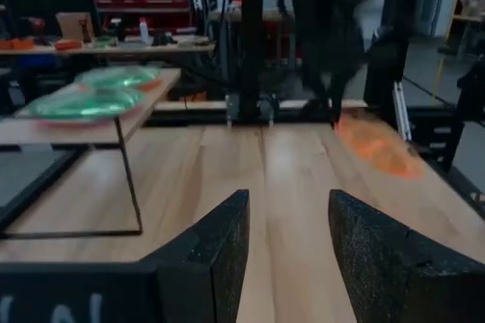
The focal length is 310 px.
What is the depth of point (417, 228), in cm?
46.3
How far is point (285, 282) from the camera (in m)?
0.379
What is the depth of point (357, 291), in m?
0.083
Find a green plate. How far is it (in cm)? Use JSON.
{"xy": [121, 76], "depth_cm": 61.4}
